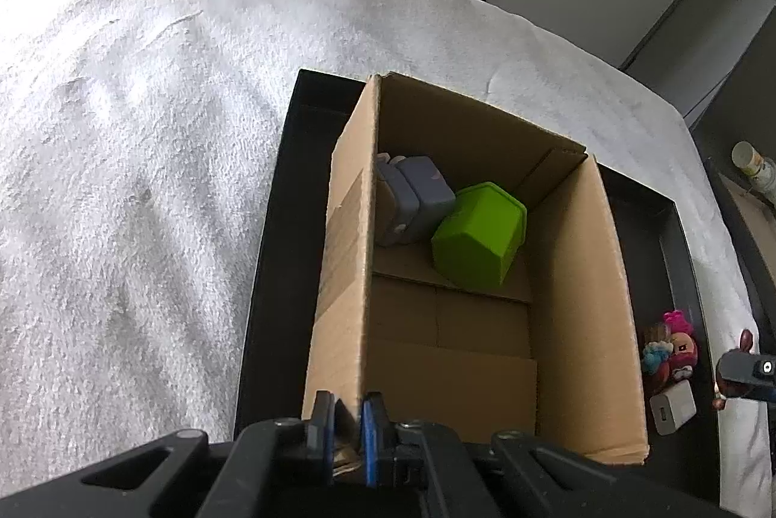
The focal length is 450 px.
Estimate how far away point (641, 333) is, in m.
0.334
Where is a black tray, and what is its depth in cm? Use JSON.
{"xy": [682, 460], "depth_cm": 29.5}
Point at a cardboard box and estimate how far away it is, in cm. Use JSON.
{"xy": [541, 354], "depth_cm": 26.9}
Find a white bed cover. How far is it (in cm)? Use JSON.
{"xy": [83, 95], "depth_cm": 28.8}
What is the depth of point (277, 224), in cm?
27.2
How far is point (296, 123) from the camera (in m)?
0.310
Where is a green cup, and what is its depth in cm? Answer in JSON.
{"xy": [475, 245], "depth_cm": 24.7}
